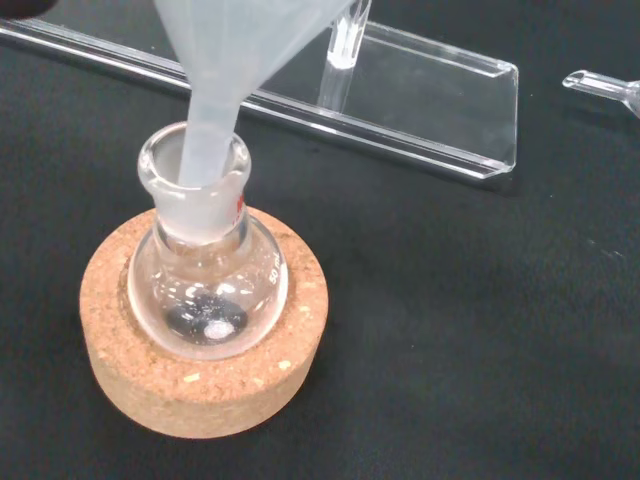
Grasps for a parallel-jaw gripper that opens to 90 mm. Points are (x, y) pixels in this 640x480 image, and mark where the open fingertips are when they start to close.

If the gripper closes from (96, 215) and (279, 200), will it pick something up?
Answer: Yes

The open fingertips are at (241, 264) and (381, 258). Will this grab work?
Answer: No

